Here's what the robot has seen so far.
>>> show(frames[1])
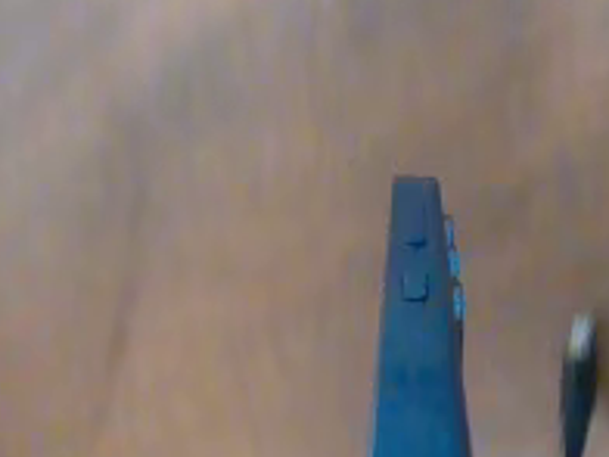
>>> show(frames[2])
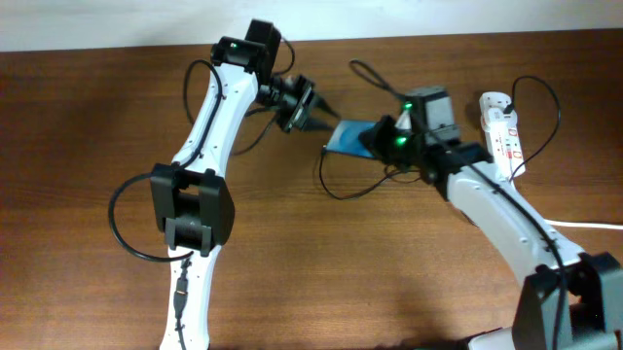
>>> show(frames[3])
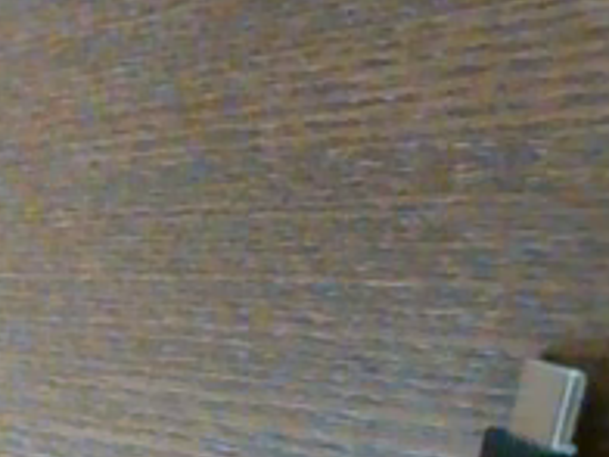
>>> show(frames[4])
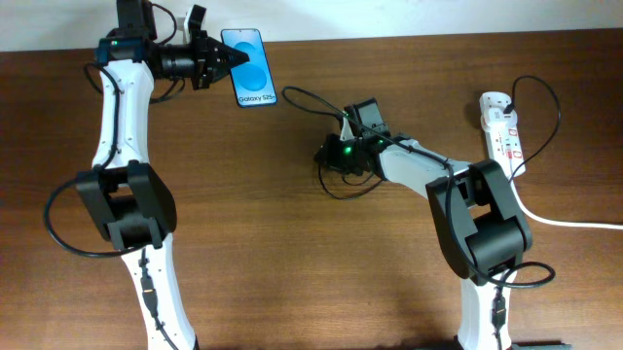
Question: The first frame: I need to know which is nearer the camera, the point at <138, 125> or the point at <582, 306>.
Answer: the point at <582, 306>

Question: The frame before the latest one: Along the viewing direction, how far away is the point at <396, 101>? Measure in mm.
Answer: 103 millimeters

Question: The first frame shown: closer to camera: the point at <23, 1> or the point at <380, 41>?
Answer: the point at <380, 41>

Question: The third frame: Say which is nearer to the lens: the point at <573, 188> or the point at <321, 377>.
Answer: the point at <573, 188>

